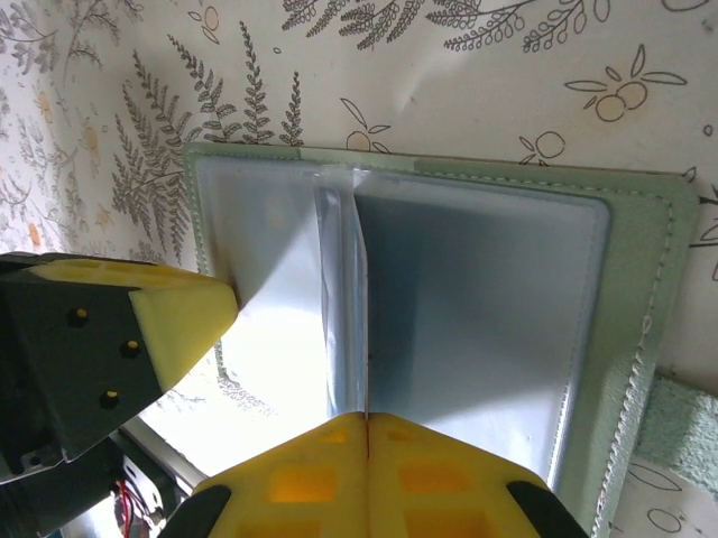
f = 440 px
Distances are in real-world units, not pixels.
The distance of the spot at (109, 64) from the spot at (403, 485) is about 22 cm.
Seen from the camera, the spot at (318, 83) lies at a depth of 13 cm.
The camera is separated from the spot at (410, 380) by 14 cm.
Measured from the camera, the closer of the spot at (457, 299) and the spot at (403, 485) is the spot at (403, 485).
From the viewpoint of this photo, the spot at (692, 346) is 9 cm away.
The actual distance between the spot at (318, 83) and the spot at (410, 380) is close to 9 cm.
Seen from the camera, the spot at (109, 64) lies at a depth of 20 cm.
